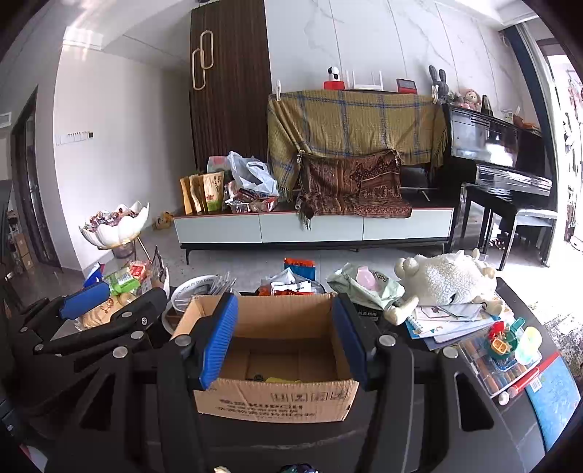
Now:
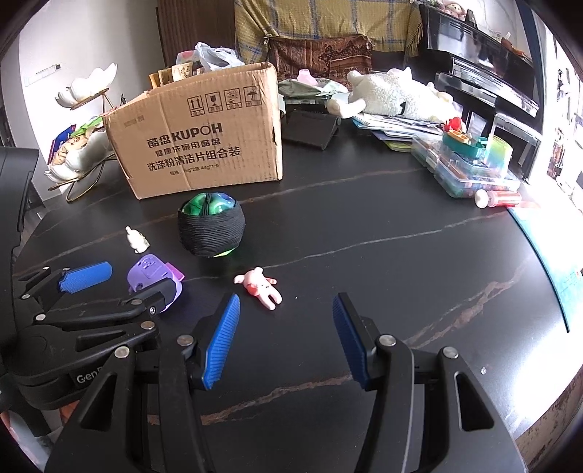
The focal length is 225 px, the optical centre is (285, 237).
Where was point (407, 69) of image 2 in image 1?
[461, 251]
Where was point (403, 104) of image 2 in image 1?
[453, 296]
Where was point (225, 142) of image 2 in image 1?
[303, 412]
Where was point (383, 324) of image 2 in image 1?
out of view
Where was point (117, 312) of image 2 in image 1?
out of view
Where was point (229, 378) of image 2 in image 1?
out of view
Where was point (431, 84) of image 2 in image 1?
[477, 252]
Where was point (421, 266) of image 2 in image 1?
out of view
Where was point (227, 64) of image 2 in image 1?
[259, 181]
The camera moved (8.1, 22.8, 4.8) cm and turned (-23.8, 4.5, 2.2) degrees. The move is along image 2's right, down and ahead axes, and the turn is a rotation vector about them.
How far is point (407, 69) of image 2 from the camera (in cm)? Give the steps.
Same point in image 1: (461, 251)
Lens distortion: too large to triangulate
Estimated depth ≈ 33.3 cm
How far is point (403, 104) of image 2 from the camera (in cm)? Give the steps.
Same point in image 1: (453, 296)
Lens distortion: too large to triangulate
Estimated depth ≈ 36.2 cm
